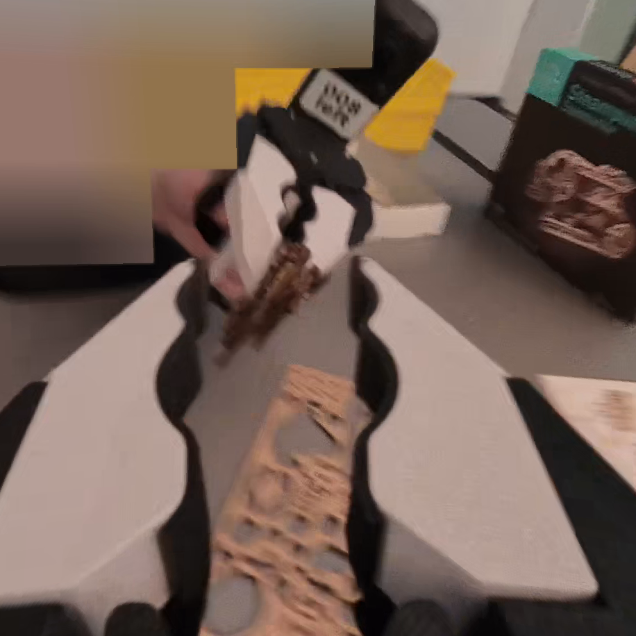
Prompt: Calculate the distance from the assembly at pixel column 269, row 303 to the dark kit box at pixel column 607, row 191. Tell me briefly.
Response: Estimated: 0.401 meters.

Prompt: From the camera's point of view, is the spot at column 450, row 607 or the assembly at pixel column 269, row 303 farther away? Tell me briefly.
Response: the assembly at pixel column 269, row 303

Prompt: What depth does the camera see the dark kit box at pixel column 607, row 191 at? Tell me briefly.
Response: It's roughly 0.481 meters from the lens.

Prompt: Compute the depth of the spot at column 287, row 516 in camera coordinates. Tell me briefly.
Response: Somewhere near 0.294 meters.

